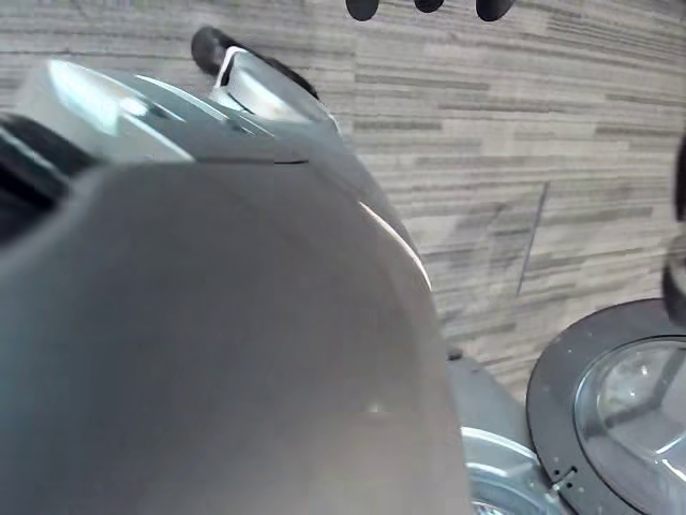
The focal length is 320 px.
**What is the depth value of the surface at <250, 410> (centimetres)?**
9.9

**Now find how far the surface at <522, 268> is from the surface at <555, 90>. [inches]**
16.0

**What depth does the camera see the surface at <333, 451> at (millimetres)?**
108

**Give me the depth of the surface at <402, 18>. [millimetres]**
584

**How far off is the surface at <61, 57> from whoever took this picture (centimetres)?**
43.8

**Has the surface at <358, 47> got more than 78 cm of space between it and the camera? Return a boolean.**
false

